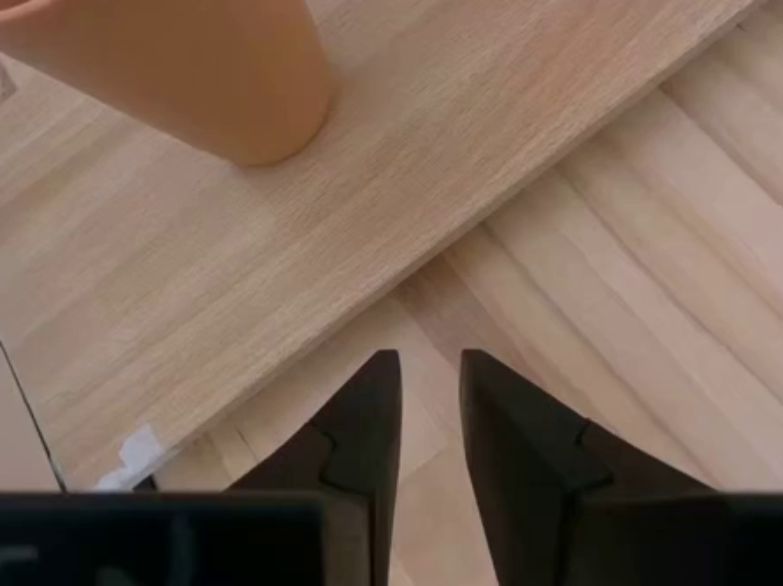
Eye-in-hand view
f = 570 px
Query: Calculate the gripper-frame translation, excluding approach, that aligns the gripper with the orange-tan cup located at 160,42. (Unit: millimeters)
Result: Left by 65 millimeters / up by 60 millimeters
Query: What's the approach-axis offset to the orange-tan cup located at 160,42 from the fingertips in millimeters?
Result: 53 millimeters
